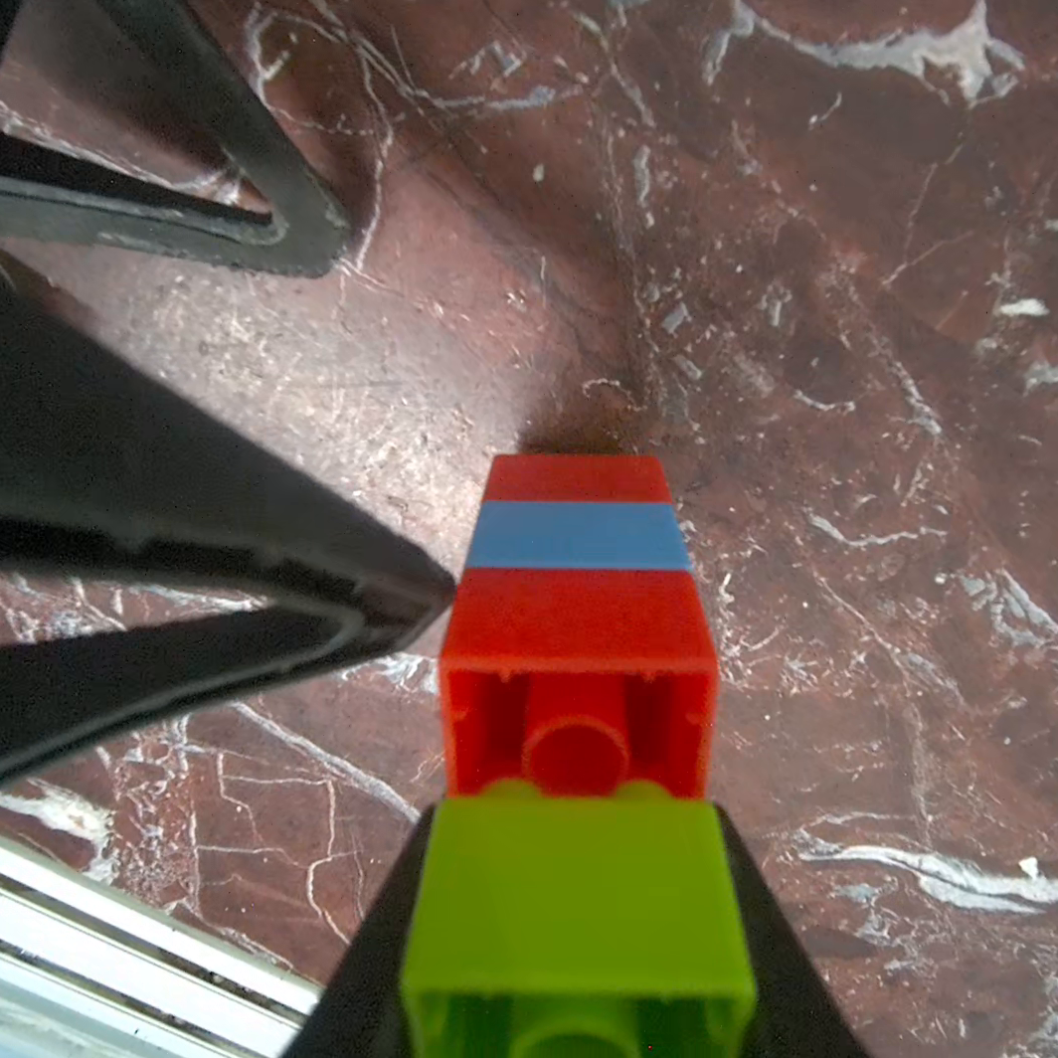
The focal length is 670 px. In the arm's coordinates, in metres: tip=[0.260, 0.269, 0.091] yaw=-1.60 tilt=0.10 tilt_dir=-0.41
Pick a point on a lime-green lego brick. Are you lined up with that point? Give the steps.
Lime-green lego brick: at (575, 948)
Where the gripper would land: (561, 524)
Gap right in the image ≈ -0.001 m
Gap up in the image ≈ 0.019 m (as if seen from straight overhead; perspective puts the point's pixel below the landing spot)
Image right, in the arm's axes = (cos(yaw), sin(yaw)) = (cos(-1.60), sin(-1.60)) = (-0.029, -1.000)
Image up, in the arm's axes = (-sin(yaw), cos(yaw)) = (1.000, -0.029)
Move = gap right · image right + gap up · image up = -0.001 · (-0.029, -1.000) + 0.019 · (1.000, -0.029) = (0.019, 0.000) m
Target = tip + move = (0.260, 0.269) + (0.019, 0.000) = (0.279, 0.269) m
Distance to move = √(0.019² + 0.000²) = 0.019 m
Lined up (within 0.02 m)? 0.019 < 0.02, so yes
